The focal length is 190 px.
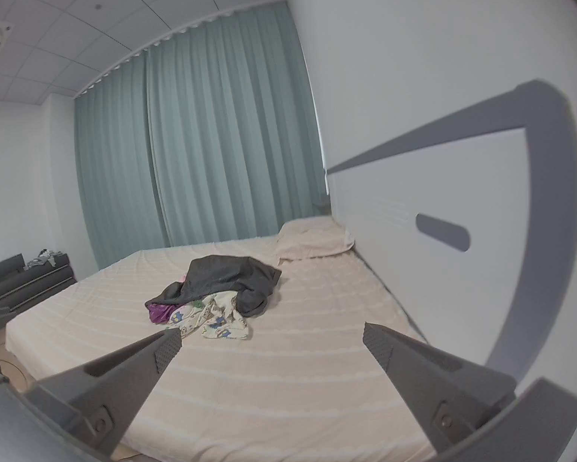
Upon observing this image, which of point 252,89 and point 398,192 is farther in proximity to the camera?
point 252,89

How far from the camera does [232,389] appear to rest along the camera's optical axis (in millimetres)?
322

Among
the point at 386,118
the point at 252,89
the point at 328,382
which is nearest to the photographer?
the point at 328,382

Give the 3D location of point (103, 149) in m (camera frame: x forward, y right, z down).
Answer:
(1.700, -2.340, -1.068)

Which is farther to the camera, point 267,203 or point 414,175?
point 267,203

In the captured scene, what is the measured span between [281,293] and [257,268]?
0.431 feet

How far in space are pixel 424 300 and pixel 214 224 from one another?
6.034 ft

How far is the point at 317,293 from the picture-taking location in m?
0.663

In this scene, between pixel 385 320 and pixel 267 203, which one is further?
pixel 267 203

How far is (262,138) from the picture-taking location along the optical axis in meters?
1.697

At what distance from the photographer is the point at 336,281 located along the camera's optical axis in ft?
2.377

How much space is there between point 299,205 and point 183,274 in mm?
1257

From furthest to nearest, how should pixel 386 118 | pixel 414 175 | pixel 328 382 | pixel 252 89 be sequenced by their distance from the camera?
pixel 252 89, pixel 386 118, pixel 414 175, pixel 328 382

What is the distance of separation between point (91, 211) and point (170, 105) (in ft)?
6.156

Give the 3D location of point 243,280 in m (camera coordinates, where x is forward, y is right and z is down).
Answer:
(0.673, -0.161, 0.179)

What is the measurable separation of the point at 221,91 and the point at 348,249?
1845mm

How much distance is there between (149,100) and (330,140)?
2.034 meters

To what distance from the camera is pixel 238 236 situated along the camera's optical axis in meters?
1.883

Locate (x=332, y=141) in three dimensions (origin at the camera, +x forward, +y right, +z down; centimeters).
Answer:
(116.2, 28.5, -56.6)

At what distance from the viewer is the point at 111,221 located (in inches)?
74.64

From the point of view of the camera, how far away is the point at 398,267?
1.611 ft

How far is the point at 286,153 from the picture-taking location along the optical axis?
5.756 ft

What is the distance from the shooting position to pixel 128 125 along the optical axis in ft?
5.363
